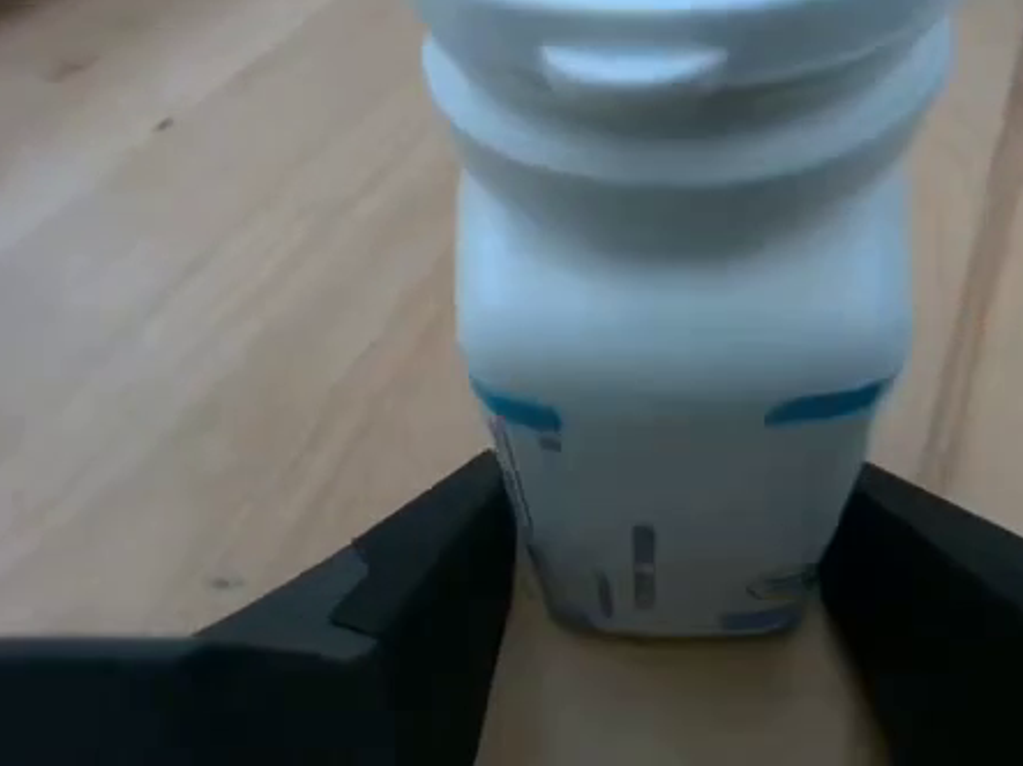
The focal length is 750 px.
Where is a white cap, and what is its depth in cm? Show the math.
Position in the image: (638, 17)
Opposite edges: (423, 17), (941, 17)
Size in pixels = 941 - 423 = 518 px
Real size ≈ 3.3 cm
Depth = focal length × real size / size in pixels = 750 × 3.3 / 518 = 4.8 cm
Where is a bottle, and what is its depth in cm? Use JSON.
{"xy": [684, 81], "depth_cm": 4.5}
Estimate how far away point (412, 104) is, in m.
0.17
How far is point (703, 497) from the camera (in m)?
0.07
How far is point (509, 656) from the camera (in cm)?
9.7
